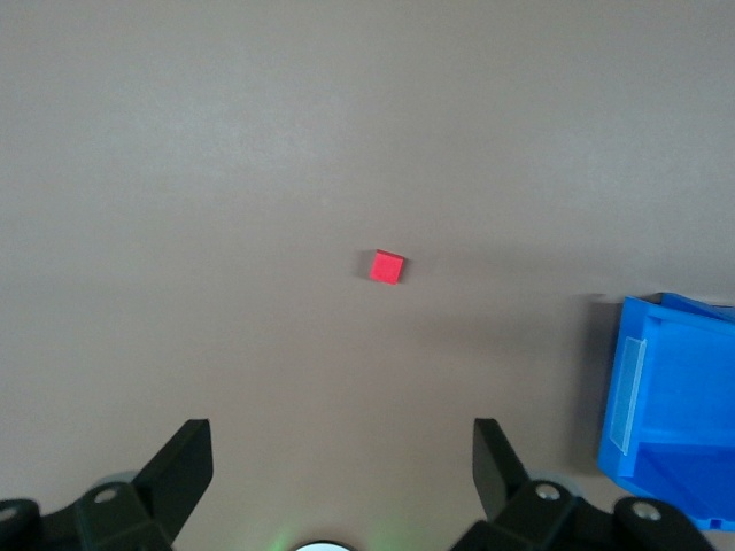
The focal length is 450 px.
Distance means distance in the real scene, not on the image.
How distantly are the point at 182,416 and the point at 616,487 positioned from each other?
0.648m

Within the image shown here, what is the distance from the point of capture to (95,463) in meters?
0.676

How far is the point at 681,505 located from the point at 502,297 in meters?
0.321

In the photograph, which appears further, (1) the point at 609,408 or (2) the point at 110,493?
(1) the point at 609,408

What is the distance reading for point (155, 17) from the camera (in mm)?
552

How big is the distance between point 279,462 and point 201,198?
0.400 meters

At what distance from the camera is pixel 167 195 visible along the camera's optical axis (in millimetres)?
593

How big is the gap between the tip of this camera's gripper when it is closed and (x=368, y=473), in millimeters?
548

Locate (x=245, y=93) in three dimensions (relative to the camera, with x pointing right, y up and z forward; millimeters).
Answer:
(-160, 239, 565)

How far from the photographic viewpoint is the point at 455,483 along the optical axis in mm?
662

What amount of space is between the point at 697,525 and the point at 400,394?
1.230 feet

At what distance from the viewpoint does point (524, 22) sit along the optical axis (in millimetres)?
548

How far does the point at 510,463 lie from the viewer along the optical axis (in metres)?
0.120

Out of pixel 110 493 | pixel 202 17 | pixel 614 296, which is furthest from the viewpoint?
pixel 614 296

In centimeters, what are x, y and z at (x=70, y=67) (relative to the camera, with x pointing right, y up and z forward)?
(-38.5, 27.4, 56.6)

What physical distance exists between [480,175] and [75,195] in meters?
0.543

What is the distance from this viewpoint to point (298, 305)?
618 mm

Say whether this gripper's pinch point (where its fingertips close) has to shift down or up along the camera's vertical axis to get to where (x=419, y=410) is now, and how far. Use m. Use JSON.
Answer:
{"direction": "down", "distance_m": 0.125}

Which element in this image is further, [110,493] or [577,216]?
[577,216]

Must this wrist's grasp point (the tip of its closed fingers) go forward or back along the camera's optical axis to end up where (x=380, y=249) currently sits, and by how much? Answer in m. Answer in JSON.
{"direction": "forward", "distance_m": 0.434}

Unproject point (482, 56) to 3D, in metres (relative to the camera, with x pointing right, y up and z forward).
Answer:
(0.140, 0.279, 0.551)

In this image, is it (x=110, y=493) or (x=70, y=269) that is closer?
(x=110, y=493)

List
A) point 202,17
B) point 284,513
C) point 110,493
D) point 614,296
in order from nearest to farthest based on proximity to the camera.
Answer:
point 110,493 < point 202,17 < point 614,296 < point 284,513

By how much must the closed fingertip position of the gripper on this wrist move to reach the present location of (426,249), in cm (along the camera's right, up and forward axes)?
(8.5, 10.3, 43.2)

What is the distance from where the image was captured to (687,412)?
0.615 metres

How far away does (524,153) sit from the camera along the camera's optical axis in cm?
57.3

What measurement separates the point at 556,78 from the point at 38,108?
0.670 m
